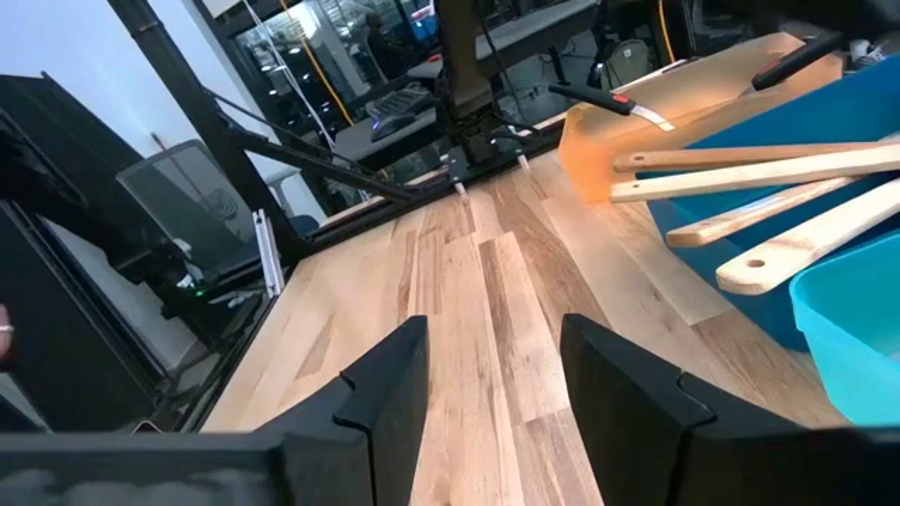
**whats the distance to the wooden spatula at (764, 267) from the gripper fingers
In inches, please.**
6.4

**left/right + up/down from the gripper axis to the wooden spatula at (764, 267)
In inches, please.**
5.1 right, then 1.0 down

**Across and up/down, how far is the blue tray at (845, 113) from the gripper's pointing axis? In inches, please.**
12.0 right, then 1.3 up

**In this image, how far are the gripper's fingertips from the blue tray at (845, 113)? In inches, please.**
16.7

